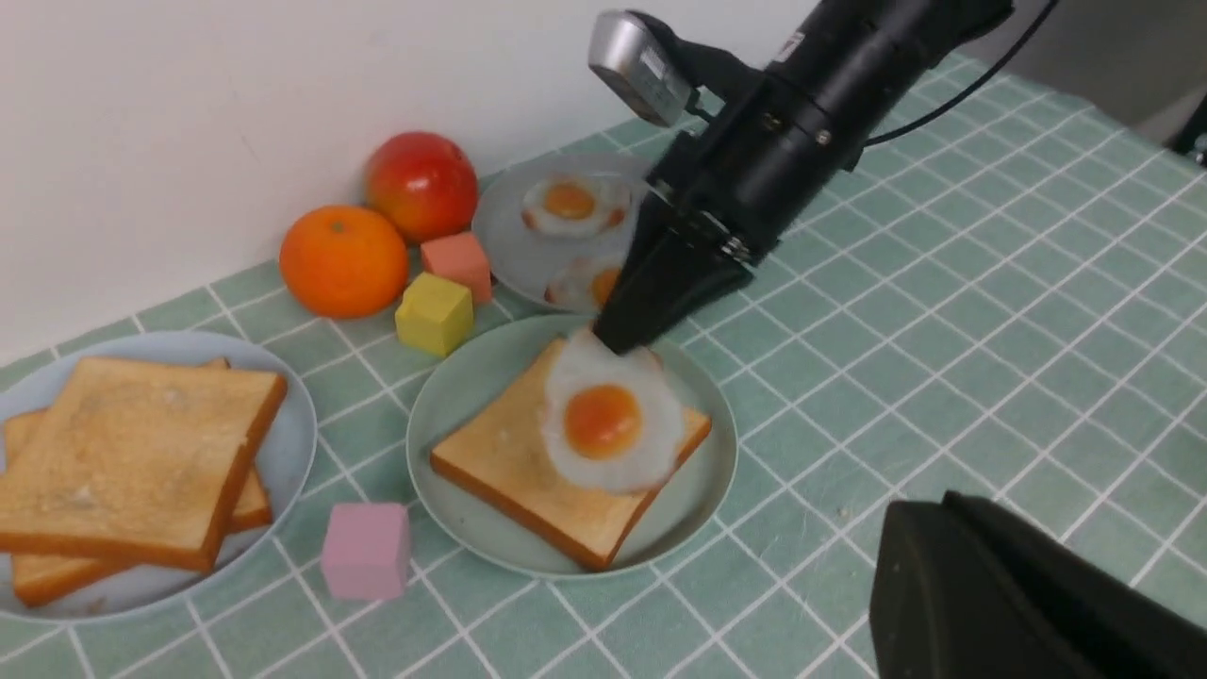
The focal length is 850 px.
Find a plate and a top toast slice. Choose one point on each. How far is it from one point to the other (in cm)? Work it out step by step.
Plate: at (148, 586), depth ≈ 41.9 cm
Top toast slice: at (119, 491), depth ≈ 41.8 cm
Gap across the image ≈ 4.8 cm
Depth gap = 41.9 - 41.8 = 0.1 cm
Total distance = sqrt(gap across the image^2 + depth gap^2) = sqrt(4.8^2 + 0.1^2) = 4.8 cm
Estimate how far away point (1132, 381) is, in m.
0.562
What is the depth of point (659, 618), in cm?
42.9
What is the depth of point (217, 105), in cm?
50.9
